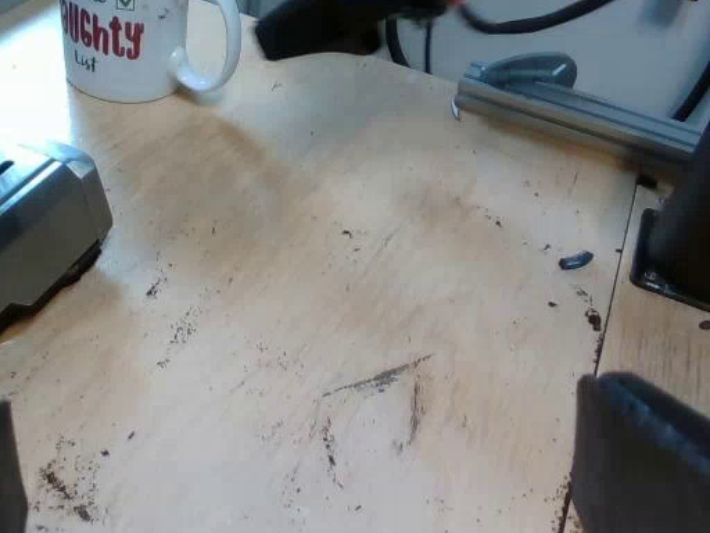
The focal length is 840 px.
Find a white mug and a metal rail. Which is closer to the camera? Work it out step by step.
White mug: at (125, 6), depth: about 50.8 cm
Metal rail: at (572, 114), depth: about 57.6 cm
Compare the depths: 50.8 < 57.6
Closer to the camera: white mug
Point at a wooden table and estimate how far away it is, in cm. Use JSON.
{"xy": [350, 322], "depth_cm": 42.3}
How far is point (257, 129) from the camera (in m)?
0.550
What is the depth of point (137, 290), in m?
0.420
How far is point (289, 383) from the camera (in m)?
0.387
